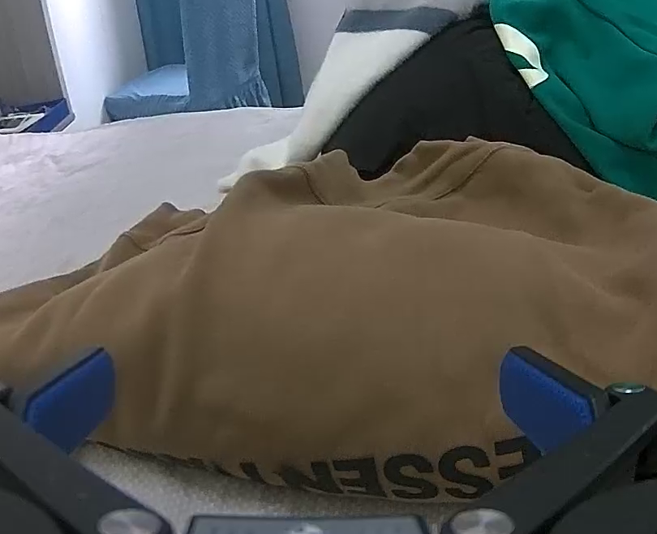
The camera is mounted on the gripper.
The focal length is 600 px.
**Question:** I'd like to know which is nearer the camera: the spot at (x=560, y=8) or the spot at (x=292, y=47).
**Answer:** The spot at (x=560, y=8).

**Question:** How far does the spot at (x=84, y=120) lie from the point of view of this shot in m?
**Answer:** 1.89m.

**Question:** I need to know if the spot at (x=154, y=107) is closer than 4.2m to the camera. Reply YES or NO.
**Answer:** YES.

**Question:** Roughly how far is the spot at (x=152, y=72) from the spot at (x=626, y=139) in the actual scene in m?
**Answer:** 2.44m.

